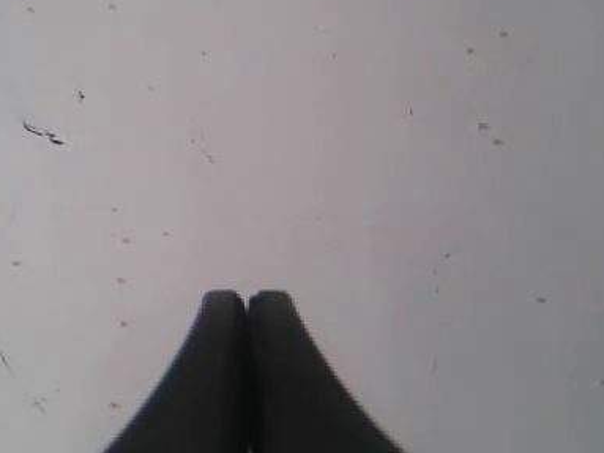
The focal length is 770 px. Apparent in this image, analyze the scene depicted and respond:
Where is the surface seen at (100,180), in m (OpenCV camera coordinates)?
(-0.063, -0.014, 0.237)

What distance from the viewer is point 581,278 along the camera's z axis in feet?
0.802

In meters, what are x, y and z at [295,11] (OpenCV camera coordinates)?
(-0.002, -0.068, 0.242)

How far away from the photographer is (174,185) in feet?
0.781

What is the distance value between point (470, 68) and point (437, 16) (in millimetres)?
19

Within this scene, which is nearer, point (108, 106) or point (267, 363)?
point (267, 363)

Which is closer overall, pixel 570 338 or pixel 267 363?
pixel 267 363

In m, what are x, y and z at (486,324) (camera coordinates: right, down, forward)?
(0.054, 0.028, 0.242)

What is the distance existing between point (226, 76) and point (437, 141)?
69 millimetres

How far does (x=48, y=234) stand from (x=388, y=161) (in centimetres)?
10.7

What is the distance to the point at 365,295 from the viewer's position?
0.240 metres

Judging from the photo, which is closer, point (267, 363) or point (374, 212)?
point (267, 363)

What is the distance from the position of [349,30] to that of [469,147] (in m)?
0.052

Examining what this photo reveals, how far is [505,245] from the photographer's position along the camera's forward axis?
243 millimetres

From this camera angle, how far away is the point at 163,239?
0.237 m

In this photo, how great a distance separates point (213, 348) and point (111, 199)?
0.149 meters

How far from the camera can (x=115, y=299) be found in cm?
23.6

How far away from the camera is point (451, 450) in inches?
9.45

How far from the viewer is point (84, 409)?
234 millimetres

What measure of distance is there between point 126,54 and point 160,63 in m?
0.011

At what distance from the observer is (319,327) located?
0.239 meters
